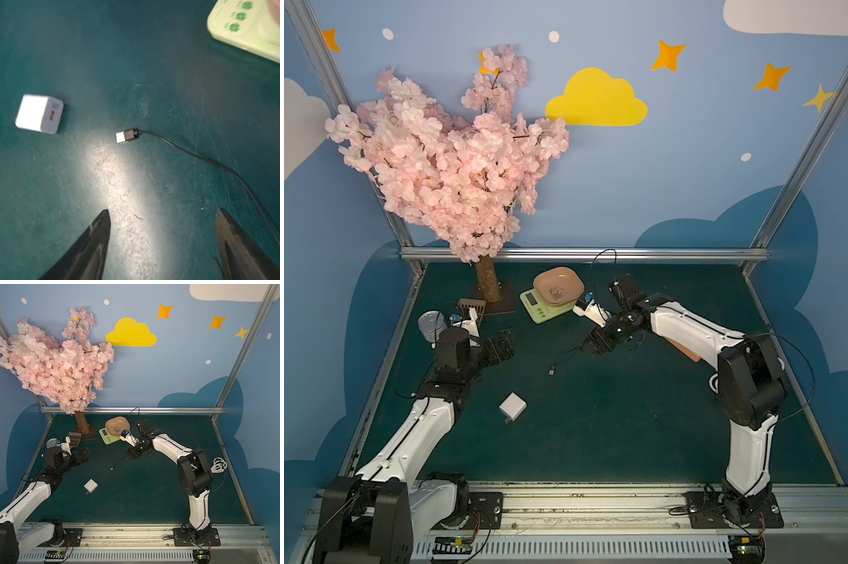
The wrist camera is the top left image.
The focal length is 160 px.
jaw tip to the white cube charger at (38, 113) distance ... 23.1 cm
